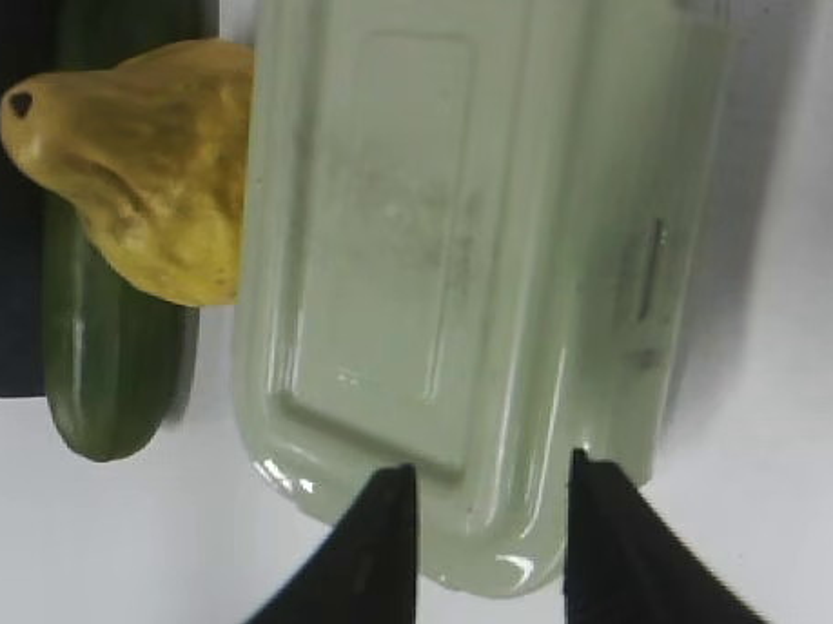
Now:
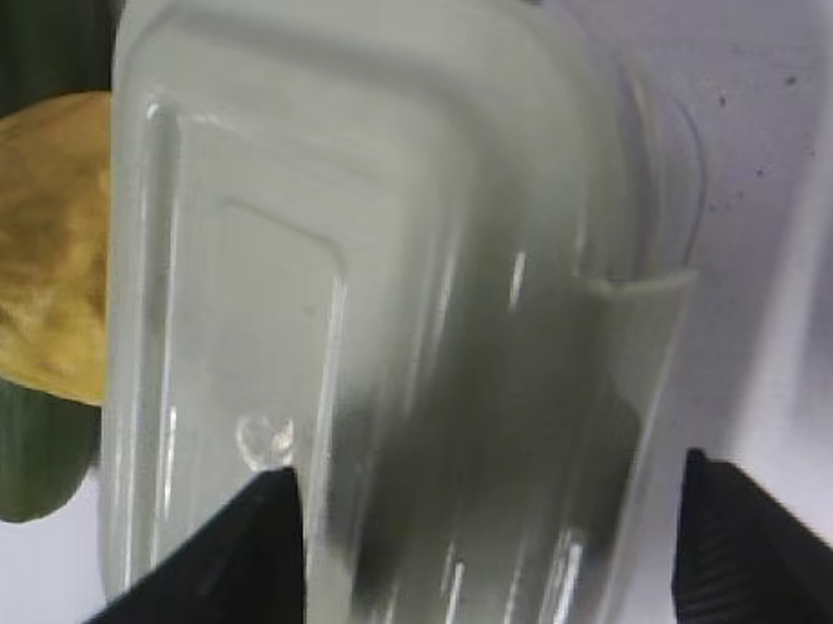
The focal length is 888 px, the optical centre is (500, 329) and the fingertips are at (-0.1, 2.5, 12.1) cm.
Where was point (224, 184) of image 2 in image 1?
[370, 20]
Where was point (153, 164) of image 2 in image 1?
[308, 16]
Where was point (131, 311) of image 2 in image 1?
[284, 142]
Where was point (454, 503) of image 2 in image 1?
[569, 210]
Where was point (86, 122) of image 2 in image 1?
[206, 52]
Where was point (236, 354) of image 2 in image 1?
[388, 152]
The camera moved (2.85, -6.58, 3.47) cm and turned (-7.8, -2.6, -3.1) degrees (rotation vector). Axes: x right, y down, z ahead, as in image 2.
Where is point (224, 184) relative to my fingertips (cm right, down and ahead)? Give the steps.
In image 1: (370, 20)
Lens distortion: small
Corrected for the turn = (370, 20) rotated by (7.8, 2.6, 3.1) degrees = (426, -127)
Parallax in y = -127 - 184 = -311 px
Pixels from centre = -127 - 329 = -456 px
Depth = (focal length · move down - pixels from centre · move ahead) / parallax = (888 · (-6.58) - (-456) · 3.47) / (-311) = (-5843.04 - (-1582.32)) / (-311) = -4260.72 / (-311) = 13.7 cm
Right of the camera = (x - centre x) · depth / focal length = (224 - 500) · 13.7 / 888 = -4.3 cm
Down from the camera = (y - centre y) · depth / focal length = (184 - 329) · 13.7 / 888 = -2.2 cm
From the fingertips = (right, down, depth) - fingertips = (-4.3, -2.2, 13.7) - (-0.1, 2.5, 12.1) = (-4.2, -4.7, 1.6) cm
Between the fingers? no
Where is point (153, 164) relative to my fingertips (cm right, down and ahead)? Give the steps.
In image 1: (308, 16)
Lens distortion: small
Corrected for the turn = (308, 16) rotated by (7.8, 2.6, 3.1) degrees = (361, -134)
Parallax in y = -134 - 164 = -298 px
Pixels from centre = -134 - 329 = -463 px
Depth = (focal length · move down - pixels from centre · move ahead) / parallax = (888 · (-6.58) - (-463) · 3.47) / (-298) = (-5843.04 - (-1606.61)) / (-298) = -4236.43 / (-298) = 14.2 cm
Right of the camera = (x - centre x) · depth / focal length = (153 - 500) · 14.2 / 888 = -5.5 cm
Down from the camera = (y - centre y) · depth / focal length = (164 - 329) · 14.2 / 888 = -2.6 cm
From the fingertips = (right, down, depth) - fingertips = (-5.5, -2.6, 14.2) - (-0.1, 2.5, 12.1) = (-5.4, -5.1, 2.1) cm
Between the fingers? no
